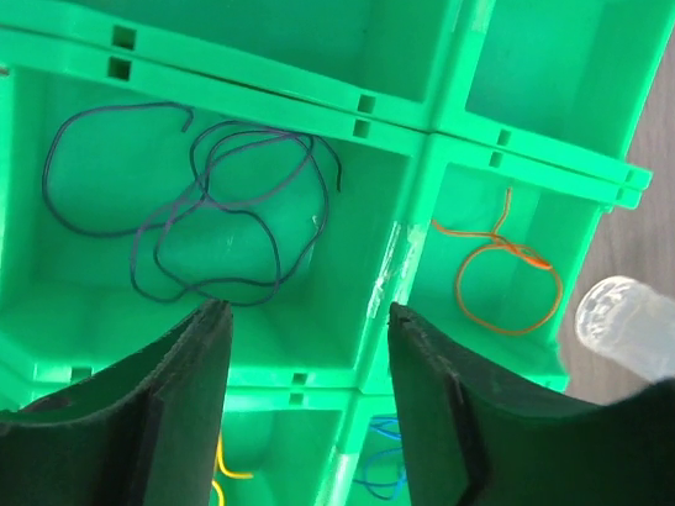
Prompt: the depth at pixel (375,394)?
Response: Estimated at 22.4 centimeters.

Prompt: Work out which of the green plastic bin at pixel (233,75) and the bright green tray at pixel (417,143) is closer to the camera.
Response: Looks like the green plastic bin.

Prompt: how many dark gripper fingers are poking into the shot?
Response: two

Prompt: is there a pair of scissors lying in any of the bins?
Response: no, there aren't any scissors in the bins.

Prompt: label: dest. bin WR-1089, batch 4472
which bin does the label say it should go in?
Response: bin WR-1089

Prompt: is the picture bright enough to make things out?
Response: yes, it's brightly lit and the bins and their contents are easy to see.

Prompt: Which is closer to where the photo was taken from, pixel (506,300) or pixel (6,231)?
Response: It looks like pixel (6,231) is nearer.

